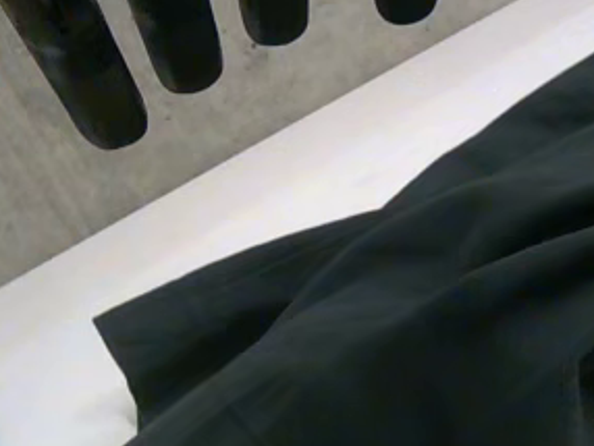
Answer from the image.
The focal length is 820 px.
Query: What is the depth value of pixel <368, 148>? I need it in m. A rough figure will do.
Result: 0.60 m
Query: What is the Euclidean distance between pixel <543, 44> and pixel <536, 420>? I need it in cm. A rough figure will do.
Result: 55 cm
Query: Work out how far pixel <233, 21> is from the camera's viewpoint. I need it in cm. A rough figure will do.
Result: 76 cm
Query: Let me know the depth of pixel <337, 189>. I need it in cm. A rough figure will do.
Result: 54 cm
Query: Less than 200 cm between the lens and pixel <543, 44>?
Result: yes
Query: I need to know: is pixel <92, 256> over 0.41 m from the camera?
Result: yes
